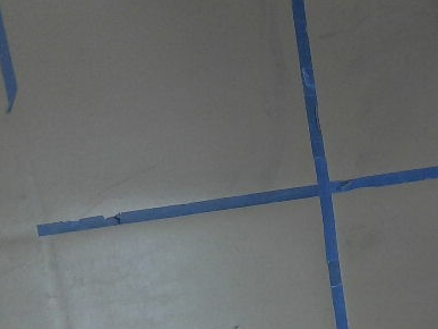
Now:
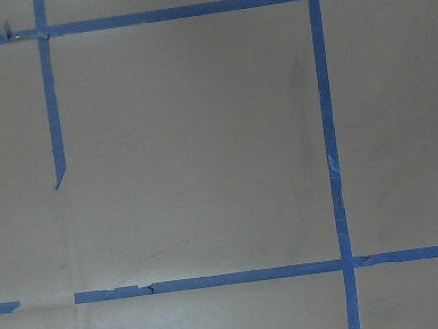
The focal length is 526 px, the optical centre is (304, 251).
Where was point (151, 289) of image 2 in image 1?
[117, 220]
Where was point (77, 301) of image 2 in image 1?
[40, 233]
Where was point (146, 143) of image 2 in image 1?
[102, 59]
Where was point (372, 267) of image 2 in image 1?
[351, 192]
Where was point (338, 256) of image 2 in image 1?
[315, 182]
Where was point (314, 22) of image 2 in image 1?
out of view
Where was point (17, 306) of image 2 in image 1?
out of view
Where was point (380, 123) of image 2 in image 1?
[359, 32]
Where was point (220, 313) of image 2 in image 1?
[191, 244]
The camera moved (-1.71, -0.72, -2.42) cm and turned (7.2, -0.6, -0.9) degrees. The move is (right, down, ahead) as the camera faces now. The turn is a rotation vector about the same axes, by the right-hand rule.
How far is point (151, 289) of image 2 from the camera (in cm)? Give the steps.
In image 1: (117, 220)
Lens distortion: small
With the camera's turn undone = (117, 220) rotated by (-7.2, 0.6, 0.9) degrees = (123, 283)
Parallax in x = 123 - 151 = -28 px
Pixels from centre = 123 - 304 = -181 px
Depth = (focal length * move right - pixels from centre * move ahead) / parallax = (526 * (-1.71) - (-181) * (-2.42)) / (-28) = (-899.46 - 438.02) / (-28) = -1337.48 / (-28) = 47.8 cm
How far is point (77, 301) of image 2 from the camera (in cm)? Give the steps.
In image 1: (40, 233)
Lens distortion: small
With the camera's turn undone = (40, 233) rotated by (-7.2, 0.6, 0.9) degrees = (46, 295)
Parallax in x = 46 - 77 = -31 px
Pixels from centre = 46 - 304 = -258 px
Depth = (focal length * move right - pixels from centre * move ahead) / parallax = (526 * (-1.71) - (-258) * (-2.42)) / (-31) = (-899.46 - 624.36) / (-31) = -1523.82 / (-31) = 49.2 cm
